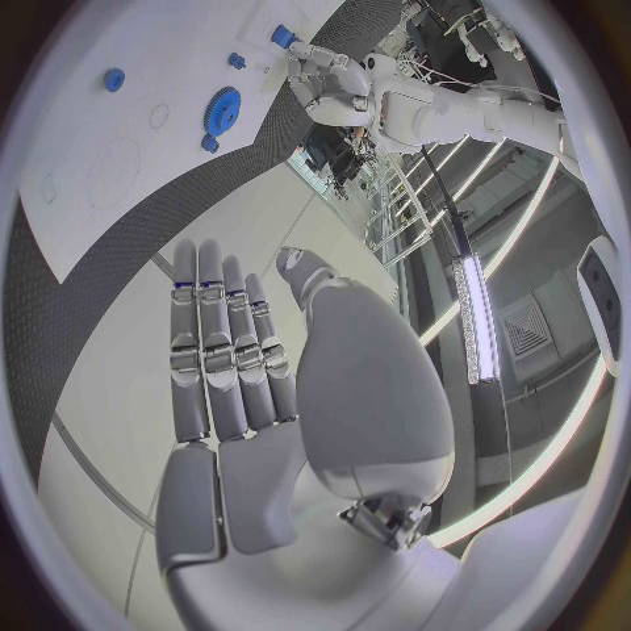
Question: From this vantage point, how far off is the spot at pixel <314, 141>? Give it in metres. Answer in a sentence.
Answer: The spot at pixel <314, 141> is at a depth of 1.536 m.

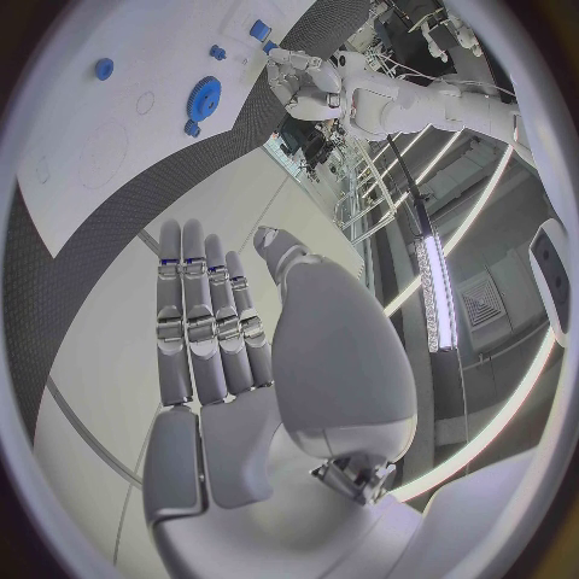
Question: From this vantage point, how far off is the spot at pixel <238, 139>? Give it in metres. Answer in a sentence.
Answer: The spot at pixel <238, 139> is at a depth of 0.384 m.

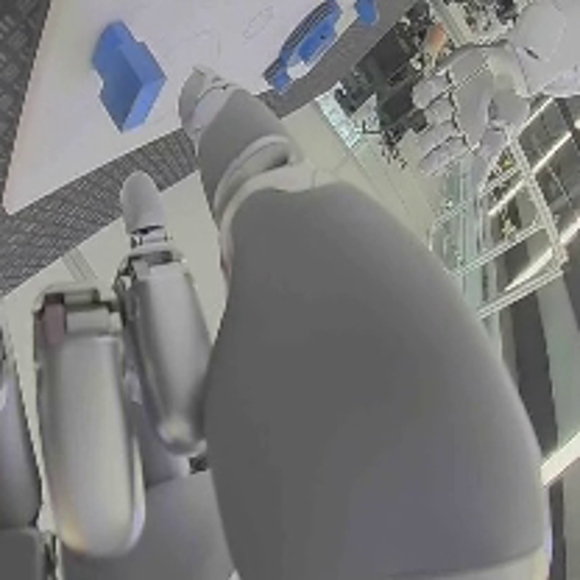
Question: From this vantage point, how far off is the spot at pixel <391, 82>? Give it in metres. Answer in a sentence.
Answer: The spot at pixel <391, 82> is at a depth of 1.883 m.

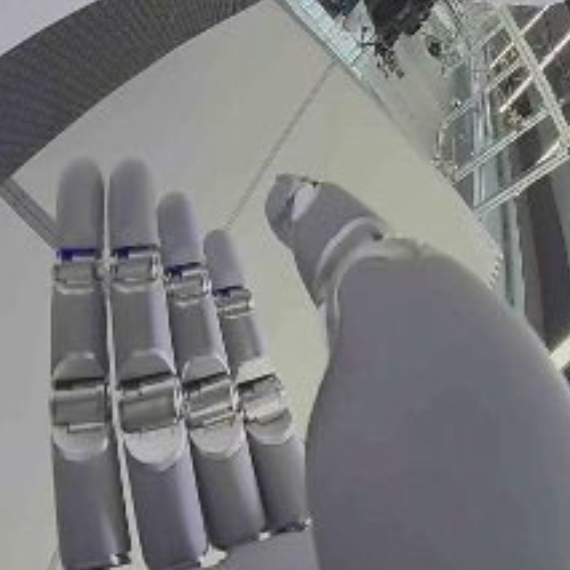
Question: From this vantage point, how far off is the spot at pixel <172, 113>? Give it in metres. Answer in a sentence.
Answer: The spot at pixel <172, 113> is at a depth of 1.215 m.

